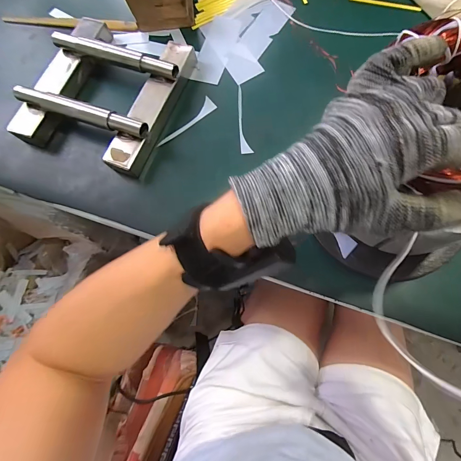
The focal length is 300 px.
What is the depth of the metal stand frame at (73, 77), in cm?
40.5
